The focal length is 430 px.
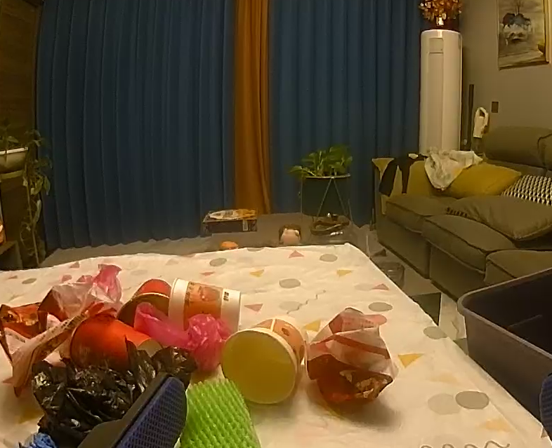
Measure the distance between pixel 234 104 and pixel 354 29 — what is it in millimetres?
1176

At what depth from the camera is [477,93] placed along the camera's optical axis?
3.249 meters

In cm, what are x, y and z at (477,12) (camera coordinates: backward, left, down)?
(-310.1, -161.1, -185.9)

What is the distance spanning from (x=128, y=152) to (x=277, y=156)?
4.000 feet

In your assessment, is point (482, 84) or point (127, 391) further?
point (482, 84)

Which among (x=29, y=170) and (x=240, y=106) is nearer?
(x=29, y=170)

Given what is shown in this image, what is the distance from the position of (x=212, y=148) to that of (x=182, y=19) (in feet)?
3.610

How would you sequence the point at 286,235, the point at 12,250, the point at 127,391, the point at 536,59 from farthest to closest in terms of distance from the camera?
the point at 536,59
the point at 12,250
the point at 286,235
the point at 127,391

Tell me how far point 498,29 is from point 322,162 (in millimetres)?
2301

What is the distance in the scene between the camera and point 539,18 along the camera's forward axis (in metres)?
2.339

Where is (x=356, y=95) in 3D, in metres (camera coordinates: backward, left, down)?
(-3.477, -0.639, -1.079)

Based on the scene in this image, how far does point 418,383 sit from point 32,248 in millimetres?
2643

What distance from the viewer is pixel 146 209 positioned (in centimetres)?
343.5

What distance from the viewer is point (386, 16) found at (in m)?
3.355

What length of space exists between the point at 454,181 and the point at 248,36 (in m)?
1.972

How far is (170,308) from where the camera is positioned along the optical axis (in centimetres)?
47.3

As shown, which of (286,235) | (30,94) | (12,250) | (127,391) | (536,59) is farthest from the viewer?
(30,94)

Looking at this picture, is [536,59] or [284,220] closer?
[284,220]

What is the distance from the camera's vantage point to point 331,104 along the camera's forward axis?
346.7cm

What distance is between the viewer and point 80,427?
29.9cm

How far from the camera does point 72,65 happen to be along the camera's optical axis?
10.250 ft

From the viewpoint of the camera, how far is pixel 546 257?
58.17 inches

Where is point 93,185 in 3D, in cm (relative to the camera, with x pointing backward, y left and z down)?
(-333.8, 151.0, -33.1)
